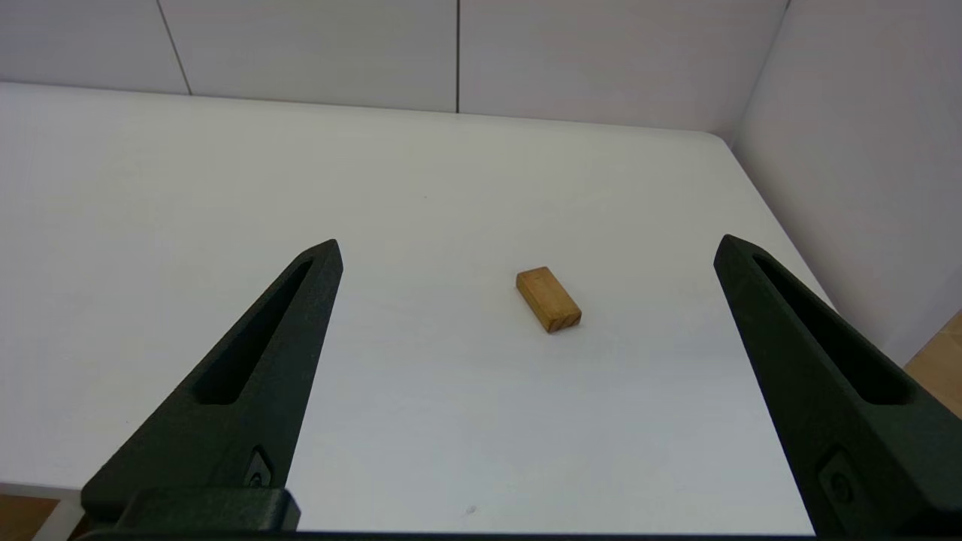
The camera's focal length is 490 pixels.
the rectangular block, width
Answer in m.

about 0.031 m

